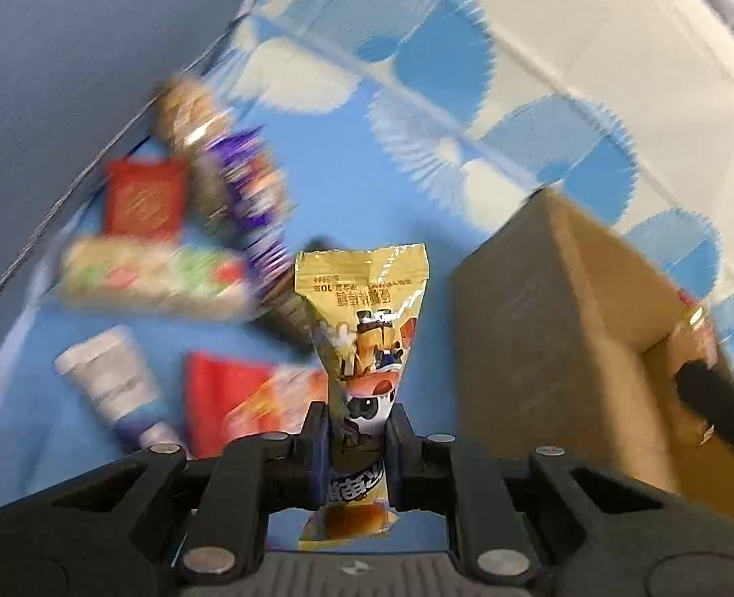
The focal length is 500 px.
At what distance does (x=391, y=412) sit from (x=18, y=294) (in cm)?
20.8

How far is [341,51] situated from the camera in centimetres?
55.6

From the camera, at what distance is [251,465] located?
0.291 feet

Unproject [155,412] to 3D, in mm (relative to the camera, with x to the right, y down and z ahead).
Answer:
(-108, 59, 237)

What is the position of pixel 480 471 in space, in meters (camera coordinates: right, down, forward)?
(0.021, 0.032, 0.088)

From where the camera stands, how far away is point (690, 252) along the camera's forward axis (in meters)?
0.75

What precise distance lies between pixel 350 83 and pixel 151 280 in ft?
1.37

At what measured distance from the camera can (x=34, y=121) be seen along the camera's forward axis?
0.546 feet

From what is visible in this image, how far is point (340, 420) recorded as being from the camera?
0.455ft

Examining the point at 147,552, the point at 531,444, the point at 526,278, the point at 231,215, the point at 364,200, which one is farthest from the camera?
the point at 364,200

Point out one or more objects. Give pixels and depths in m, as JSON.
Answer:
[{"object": "red packet", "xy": [148, 198], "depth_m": 0.293}, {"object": "box", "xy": [548, 357], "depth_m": 0.299}, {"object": "purple bar", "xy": [252, 195], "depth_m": 0.295}, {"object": "long green-labelled pack", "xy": [151, 283], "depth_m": 0.254}, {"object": "yellow cartoon snack packet", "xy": [363, 343], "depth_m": 0.141}, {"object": "red chip bag", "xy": [239, 404], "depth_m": 0.257}]

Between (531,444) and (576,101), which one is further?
(576,101)

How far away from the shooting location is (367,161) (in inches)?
20.51

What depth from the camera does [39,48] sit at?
156 mm

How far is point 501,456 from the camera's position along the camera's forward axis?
299mm

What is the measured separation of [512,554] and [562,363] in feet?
0.80

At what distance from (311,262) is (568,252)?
0.23 metres

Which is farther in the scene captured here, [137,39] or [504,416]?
[504,416]
